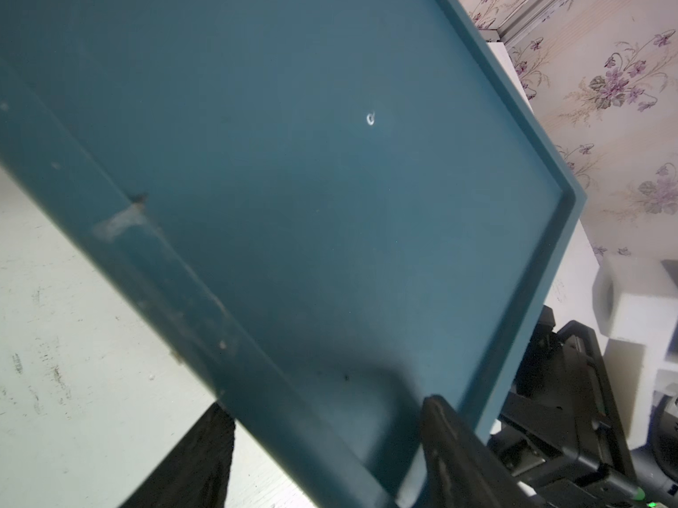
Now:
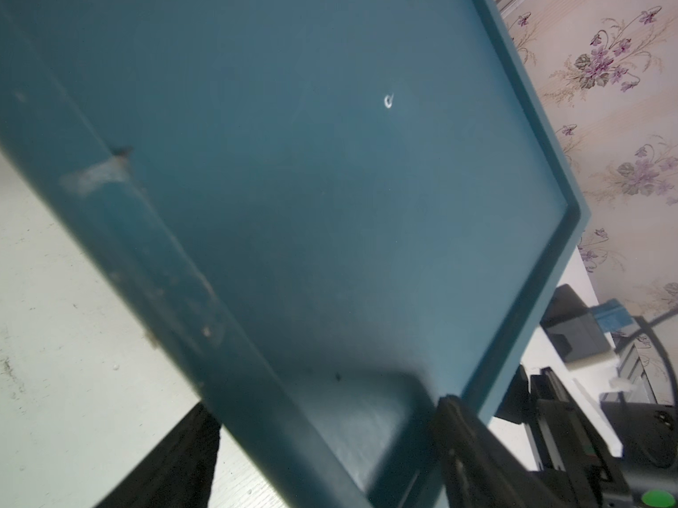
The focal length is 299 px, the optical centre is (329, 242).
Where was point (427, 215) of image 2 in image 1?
[450, 237]
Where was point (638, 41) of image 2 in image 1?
[653, 63]
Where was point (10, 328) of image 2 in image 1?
[61, 337]
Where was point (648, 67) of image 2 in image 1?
[665, 88]
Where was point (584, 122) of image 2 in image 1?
[602, 141]
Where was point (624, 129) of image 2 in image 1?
[643, 148]
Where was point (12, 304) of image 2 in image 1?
[63, 316]
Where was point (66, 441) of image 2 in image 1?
[105, 446]
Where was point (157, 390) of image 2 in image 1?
[188, 400]
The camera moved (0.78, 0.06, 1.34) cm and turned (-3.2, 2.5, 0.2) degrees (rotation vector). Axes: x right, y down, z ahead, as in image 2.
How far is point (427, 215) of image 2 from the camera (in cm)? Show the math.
Match in image 1: (450, 237)
Lens distortion: small
Without the rotation = (450, 237) rotated by (3.2, -2.5, -0.2) degrees = (435, 220)
Parallax in x = 435 - 427 = 8 px, too small to triangulate
Estimated depth ≈ 11.9 cm
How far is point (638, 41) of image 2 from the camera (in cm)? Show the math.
Match in image 1: (653, 63)
Lens distortion: small, but non-square pixels can throw off triangulation
Estimated depth ≈ 52.4 cm
